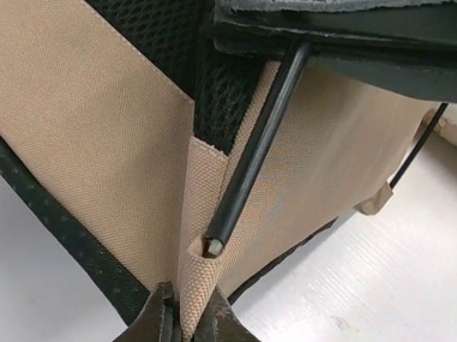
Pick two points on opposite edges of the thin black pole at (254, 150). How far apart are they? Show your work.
True span ≈ 6.2 cm
Edge pixels: (207, 257), (303, 42)
Apparent span = √((303 − 207)² + (257 − 42)²) = 235 px
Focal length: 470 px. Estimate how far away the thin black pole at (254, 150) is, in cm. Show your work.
Distance = focal length × true span ÷ apparent span = 470 × 6.2 ÷ 235 = 12.4 cm
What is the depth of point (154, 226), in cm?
15.7
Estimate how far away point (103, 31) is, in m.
0.18
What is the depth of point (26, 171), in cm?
17.7
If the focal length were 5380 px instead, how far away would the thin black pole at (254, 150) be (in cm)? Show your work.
Distance = focal length × true span ÷ apparent span = 5380 × 6.2 ÷ 235 = 141.9 cm
